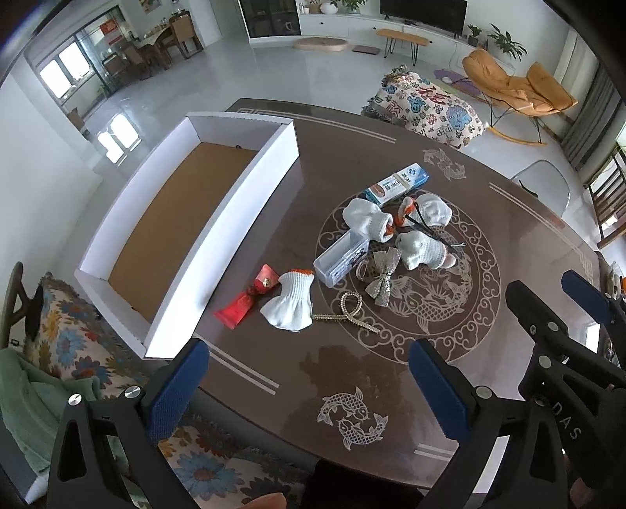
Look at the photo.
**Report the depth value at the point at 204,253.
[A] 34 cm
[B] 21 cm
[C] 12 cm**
[A] 34 cm

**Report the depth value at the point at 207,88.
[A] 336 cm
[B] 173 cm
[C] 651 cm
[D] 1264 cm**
[B] 173 cm

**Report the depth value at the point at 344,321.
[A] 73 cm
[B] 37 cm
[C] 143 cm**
[B] 37 cm

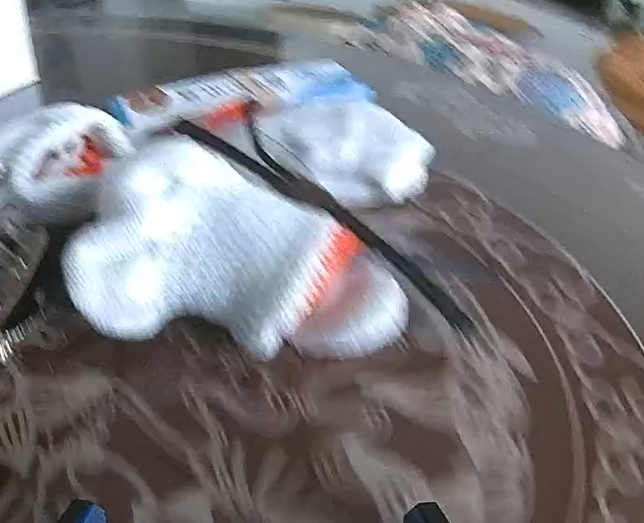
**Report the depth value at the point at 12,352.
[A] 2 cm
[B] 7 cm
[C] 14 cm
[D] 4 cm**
[C] 14 cm

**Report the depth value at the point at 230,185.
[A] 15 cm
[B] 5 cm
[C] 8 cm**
[A] 15 cm

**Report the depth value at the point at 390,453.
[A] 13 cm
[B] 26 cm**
[A] 13 cm

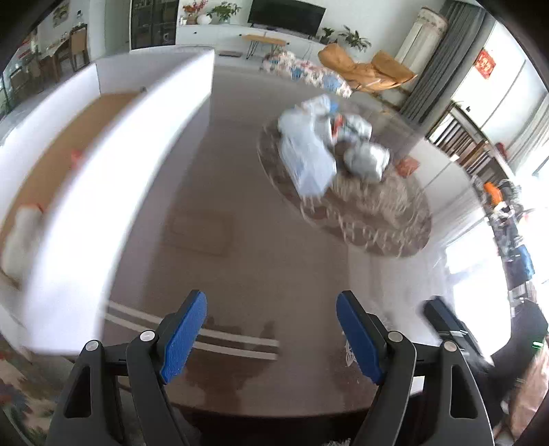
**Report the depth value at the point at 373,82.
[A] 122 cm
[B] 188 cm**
[A] 122 cm

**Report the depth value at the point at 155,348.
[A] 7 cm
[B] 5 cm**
[A] 7 cm

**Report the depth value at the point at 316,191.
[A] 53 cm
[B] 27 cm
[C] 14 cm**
[B] 27 cm

